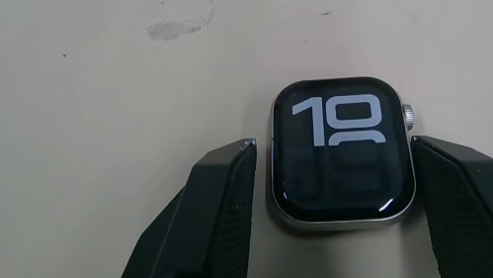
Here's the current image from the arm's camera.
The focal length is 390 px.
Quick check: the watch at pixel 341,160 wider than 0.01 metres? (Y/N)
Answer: Y
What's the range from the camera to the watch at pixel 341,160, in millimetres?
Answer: 93 millimetres
